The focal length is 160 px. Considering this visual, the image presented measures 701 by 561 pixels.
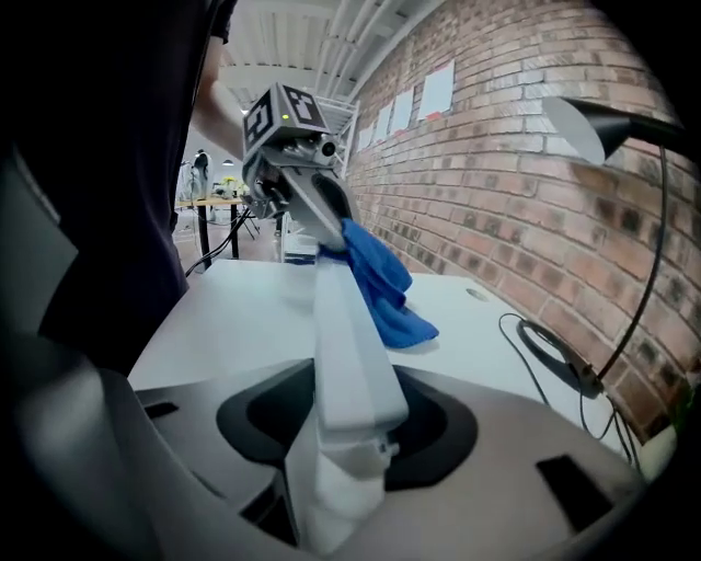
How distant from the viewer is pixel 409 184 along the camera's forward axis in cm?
69.6

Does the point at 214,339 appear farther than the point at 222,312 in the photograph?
No

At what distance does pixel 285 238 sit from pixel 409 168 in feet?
6.009

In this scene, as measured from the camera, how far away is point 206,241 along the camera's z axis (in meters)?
1.358

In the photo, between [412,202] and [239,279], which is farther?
[412,202]

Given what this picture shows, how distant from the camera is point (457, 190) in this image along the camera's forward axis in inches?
18.00

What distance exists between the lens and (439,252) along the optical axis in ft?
1.774

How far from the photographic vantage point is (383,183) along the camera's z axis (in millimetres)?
918

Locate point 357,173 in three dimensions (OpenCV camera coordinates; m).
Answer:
(0.074, -0.934, 1.332)

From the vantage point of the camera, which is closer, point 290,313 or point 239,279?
point 290,313

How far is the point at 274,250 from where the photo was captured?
2295 millimetres

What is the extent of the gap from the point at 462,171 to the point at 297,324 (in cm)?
64.3

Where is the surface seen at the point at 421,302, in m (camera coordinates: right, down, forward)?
(0.111, 0.038, 0.243)

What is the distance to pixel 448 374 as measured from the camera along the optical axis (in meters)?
0.130

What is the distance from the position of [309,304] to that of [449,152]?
2.290 ft

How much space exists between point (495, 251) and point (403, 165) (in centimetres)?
63.8

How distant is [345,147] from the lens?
1.559 metres
